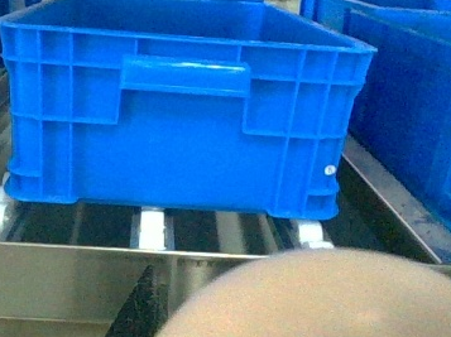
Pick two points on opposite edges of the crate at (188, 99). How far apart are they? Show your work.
Actual size ~ 28.7 cm
Edges: (11, 88), (350, 110)
Size in pixels = sqrt((350 - 11)**2 + (110 - 88)**2) = 340 px
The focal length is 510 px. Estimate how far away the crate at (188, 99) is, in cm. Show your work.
Distance from the camera = focal length * actual size / size in pixels = 510 * 28.7 / 340 = 43.0 cm
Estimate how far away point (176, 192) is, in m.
0.464
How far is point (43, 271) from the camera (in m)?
0.381
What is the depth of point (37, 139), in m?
0.439
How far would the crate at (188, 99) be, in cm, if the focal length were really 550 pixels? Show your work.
Distance from the camera = focal length * actual size / size in pixels = 550 * 28.7 / 340 = 46.4 cm
